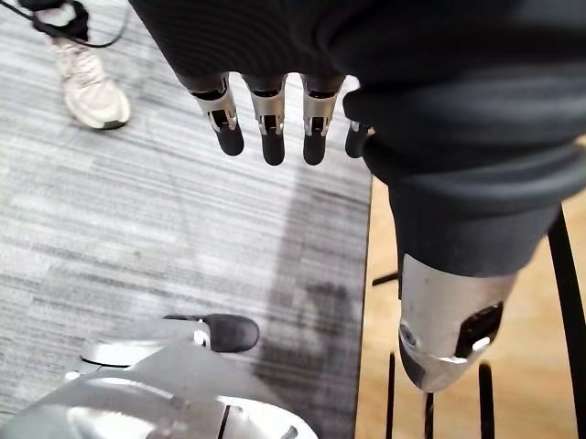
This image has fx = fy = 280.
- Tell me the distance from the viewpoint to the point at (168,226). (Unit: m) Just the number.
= 0.621
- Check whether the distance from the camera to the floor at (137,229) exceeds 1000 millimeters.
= no
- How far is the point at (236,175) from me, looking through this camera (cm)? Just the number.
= 70.5
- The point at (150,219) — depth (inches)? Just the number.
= 24.2
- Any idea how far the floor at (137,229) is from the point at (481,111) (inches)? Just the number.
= 26.6
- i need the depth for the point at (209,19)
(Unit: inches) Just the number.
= 2.7
